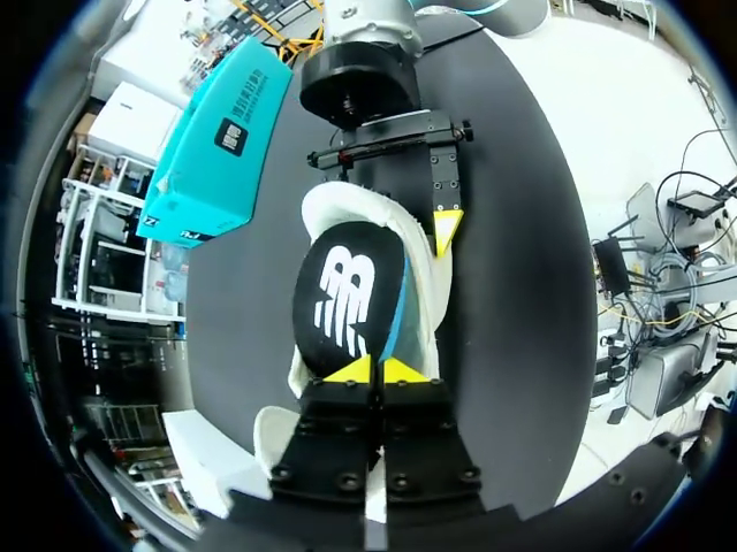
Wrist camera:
The distance from the camera to the black insole at (344, 293) is 12.6 cm.
The camera sees point (214, 434) at a depth of 32.1 cm.
When point (417, 71) and point (562, 299) are compared by distance to the camera, the closer is point (562, 299).
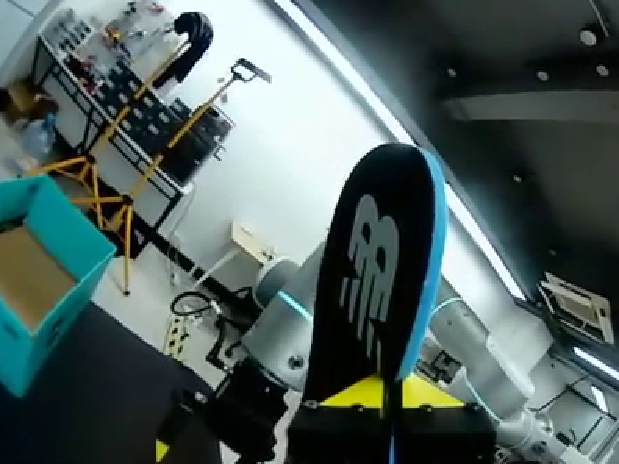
The distance from the camera to point (236, 138) is 318.3 cm.
The camera sees point (494, 132) at a depth of 343.5 cm.
When point (221, 63) and point (507, 227) are compared by distance to the camera, the closer is point (221, 63).
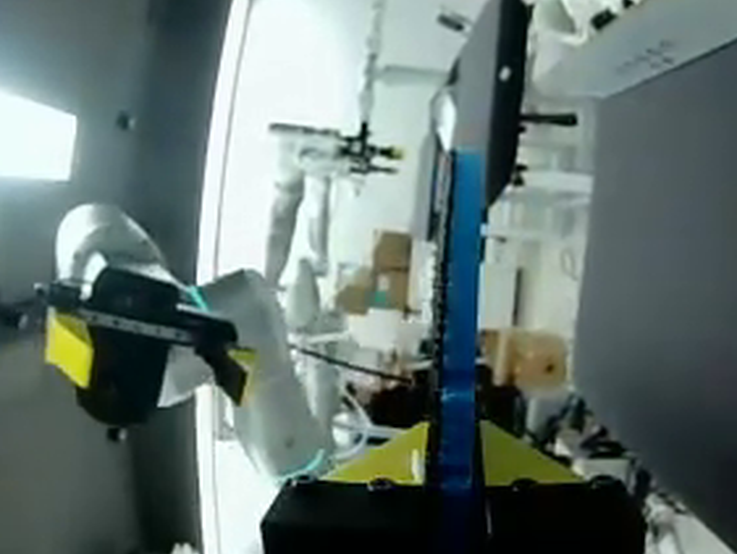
The distance from the camera to point (664, 45) is 41.6 cm.
The camera sees point (308, 108) at a depth of 465.1 cm.
When point (544, 329) and point (628, 263) are compared by distance to the camera, the closer is point (628, 263).
